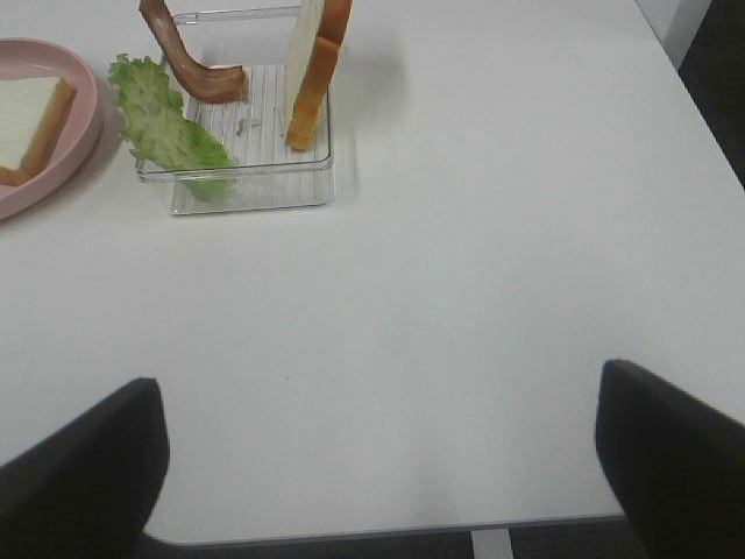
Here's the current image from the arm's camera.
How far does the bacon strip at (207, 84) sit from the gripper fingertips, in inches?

16.9 in

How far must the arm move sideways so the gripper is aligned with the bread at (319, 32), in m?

left: 0.028 m

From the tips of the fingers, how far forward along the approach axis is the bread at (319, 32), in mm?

305 mm

